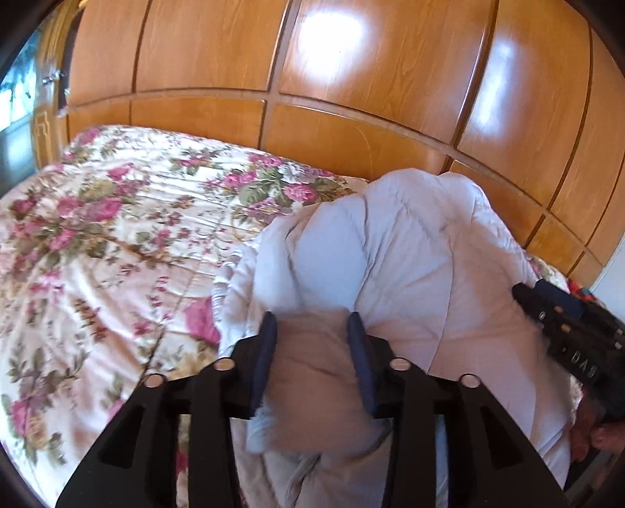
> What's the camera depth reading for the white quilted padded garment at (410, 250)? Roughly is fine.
The white quilted padded garment at (410, 250) sits about 0.14 m away.
